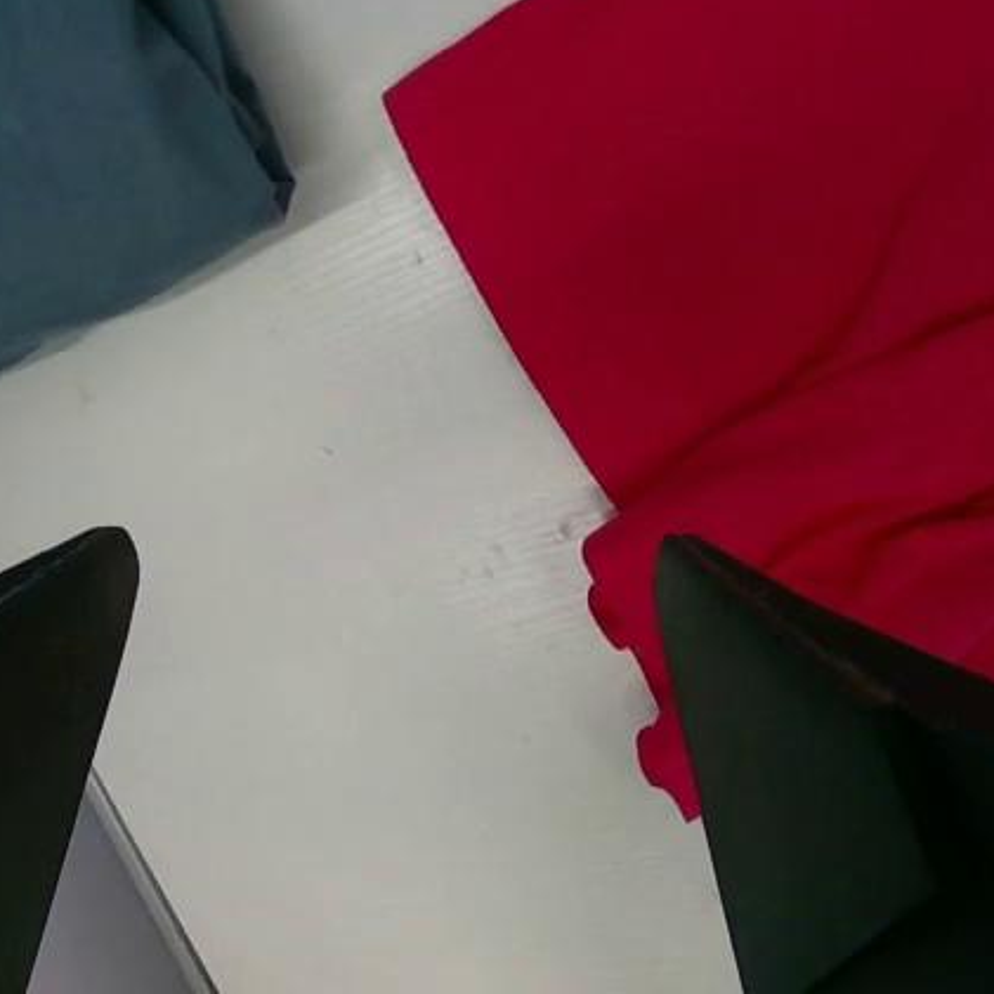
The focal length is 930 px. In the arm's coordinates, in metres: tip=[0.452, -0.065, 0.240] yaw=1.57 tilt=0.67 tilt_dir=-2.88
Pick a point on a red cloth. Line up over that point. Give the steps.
Red cloth: at (811, 190)
Spot straight below the gripper: (529, 359)
Gap right in the picture ~ 0.095 m
Gap up in the picture ~ 0.062 m
Picture right, in the arm's axes = (cos(yaw), sin(yaw)) = (cos(1.57), sin(1.57)) = (0.001, 1.000)
Picture up, in the arm's axes = (-sin(yaw), cos(yaw)) = (-1.000, 0.001)
Move = gap right * picture right + gap up * picture up = 0.095 * (0.001, 1.000) + 0.062 * (-1.000, 0.001) = (-0.062, 0.095) m
New position = tip + move = (0.452, -0.065) + (-0.062, 0.095) = (0.390, 0.030) m
Distance to move = sqrt((-0.062)**2 + 0.095**2) = 0.113 m
Already lined up (within 0.02 m)? 0.113 >= 0.02, so no
